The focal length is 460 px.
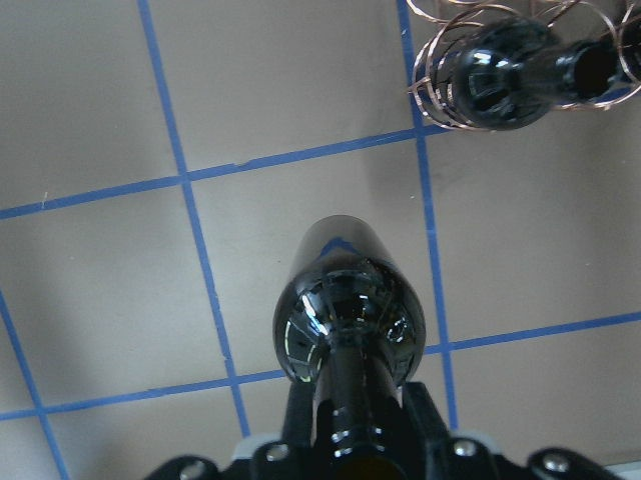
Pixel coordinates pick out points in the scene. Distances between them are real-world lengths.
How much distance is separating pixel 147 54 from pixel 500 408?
1.781ft

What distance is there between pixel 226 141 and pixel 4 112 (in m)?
0.229

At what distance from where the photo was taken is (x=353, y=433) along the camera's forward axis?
0.120m

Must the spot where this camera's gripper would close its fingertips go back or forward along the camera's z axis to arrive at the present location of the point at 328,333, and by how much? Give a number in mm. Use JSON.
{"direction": "forward", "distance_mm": 29}

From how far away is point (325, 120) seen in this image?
1.526ft

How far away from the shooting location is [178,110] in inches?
18.34

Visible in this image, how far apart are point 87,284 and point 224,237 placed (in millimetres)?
166

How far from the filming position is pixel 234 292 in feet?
1.680

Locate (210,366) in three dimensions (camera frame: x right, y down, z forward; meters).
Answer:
(-0.134, 0.150, 0.535)

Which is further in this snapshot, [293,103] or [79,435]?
[79,435]

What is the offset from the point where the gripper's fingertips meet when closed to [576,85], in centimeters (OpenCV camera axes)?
(10.3, -12.9, 5.1)

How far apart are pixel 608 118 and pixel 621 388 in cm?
30.8

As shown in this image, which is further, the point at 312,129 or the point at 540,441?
the point at 540,441

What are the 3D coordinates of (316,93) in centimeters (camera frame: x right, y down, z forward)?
(-0.9, -14.3, 45.9)

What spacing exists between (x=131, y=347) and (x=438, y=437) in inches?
19.29

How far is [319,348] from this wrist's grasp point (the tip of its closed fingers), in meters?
0.033

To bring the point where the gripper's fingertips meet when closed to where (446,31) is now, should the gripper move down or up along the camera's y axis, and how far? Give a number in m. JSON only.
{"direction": "up", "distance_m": 0.232}

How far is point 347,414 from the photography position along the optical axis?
0.423ft

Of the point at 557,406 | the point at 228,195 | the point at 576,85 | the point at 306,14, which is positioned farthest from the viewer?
the point at 557,406

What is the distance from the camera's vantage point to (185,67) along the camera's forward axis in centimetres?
45.6

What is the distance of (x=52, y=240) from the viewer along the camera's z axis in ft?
1.647

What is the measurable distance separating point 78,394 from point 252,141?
0.368 m

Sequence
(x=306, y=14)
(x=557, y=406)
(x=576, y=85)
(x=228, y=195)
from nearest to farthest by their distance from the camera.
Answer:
1. (x=576, y=85)
2. (x=306, y=14)
3. (x=228, y=195)
4. (x=557, y=406)

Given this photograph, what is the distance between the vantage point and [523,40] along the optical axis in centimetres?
28.0

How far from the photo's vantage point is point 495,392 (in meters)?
0.534

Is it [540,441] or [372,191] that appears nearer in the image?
[372,191]

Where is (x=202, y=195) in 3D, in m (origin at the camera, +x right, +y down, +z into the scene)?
(-0.130, -0.044, 0.486)
